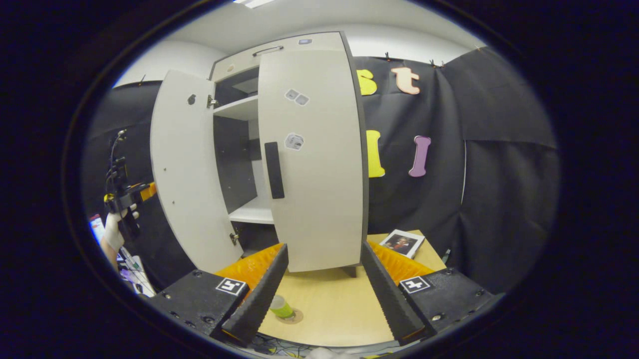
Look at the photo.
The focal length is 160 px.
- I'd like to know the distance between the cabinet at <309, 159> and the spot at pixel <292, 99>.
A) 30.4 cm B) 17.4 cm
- B
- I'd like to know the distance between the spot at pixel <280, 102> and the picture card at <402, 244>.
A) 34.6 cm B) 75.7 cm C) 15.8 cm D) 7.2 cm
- B
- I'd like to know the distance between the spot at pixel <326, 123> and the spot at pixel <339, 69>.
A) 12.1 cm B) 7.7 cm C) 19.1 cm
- C
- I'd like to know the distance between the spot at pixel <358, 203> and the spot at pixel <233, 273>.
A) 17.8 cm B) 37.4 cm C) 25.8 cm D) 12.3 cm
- B
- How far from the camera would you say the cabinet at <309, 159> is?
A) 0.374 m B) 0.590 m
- A
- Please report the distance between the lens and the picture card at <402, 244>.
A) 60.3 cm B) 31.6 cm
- A
